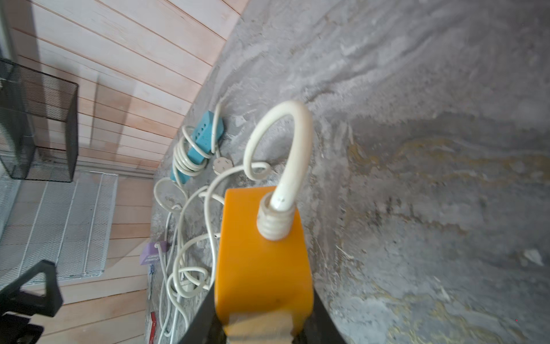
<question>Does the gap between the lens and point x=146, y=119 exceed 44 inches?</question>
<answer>no</answer>
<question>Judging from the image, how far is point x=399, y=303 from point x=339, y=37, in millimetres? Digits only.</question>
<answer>236</answer>
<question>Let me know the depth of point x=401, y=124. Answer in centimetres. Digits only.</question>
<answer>16</answer>
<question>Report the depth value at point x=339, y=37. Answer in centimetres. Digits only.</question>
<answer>21</answer>
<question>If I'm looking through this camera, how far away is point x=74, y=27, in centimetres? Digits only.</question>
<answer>38</answer>
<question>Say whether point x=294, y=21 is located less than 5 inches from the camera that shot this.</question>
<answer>no</answer>
